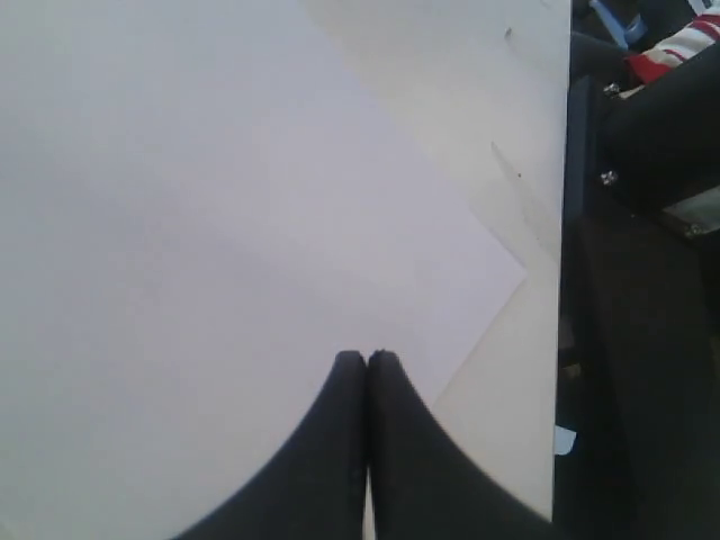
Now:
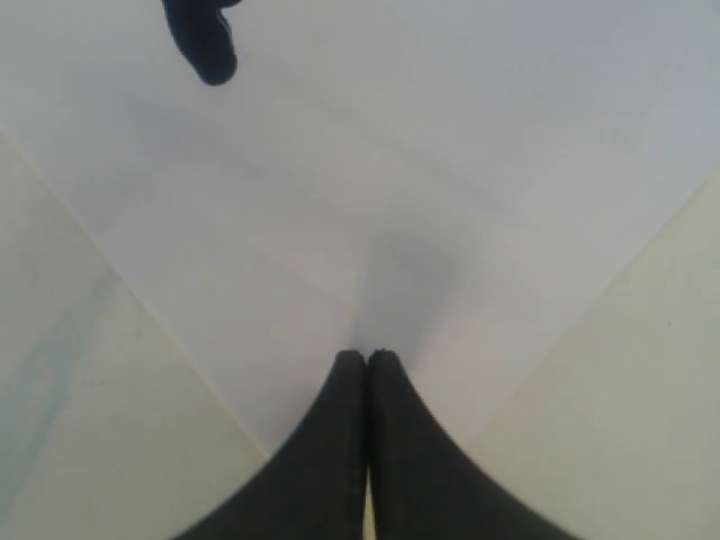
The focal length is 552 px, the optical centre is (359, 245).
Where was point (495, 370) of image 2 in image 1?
hidden
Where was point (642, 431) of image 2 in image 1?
out of view
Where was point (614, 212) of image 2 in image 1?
[413, 373]
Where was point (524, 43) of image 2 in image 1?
[331, 254]
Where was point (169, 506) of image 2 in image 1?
out of view
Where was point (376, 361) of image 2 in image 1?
on the gripper
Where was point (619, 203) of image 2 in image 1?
[416, 365]
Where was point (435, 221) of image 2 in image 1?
[266, 404]
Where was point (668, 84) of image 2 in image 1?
[448, 268]
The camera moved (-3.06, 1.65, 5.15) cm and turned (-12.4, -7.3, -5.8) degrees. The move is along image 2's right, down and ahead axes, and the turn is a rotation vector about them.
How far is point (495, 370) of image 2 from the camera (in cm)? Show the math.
In image 1: hidden, so can't triangulate
Depth by eye ≈ 14.6 cm
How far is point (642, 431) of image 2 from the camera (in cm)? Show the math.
In image 1: out of view, so can't triangulate
Depth by eye ≈ 15.9 cm
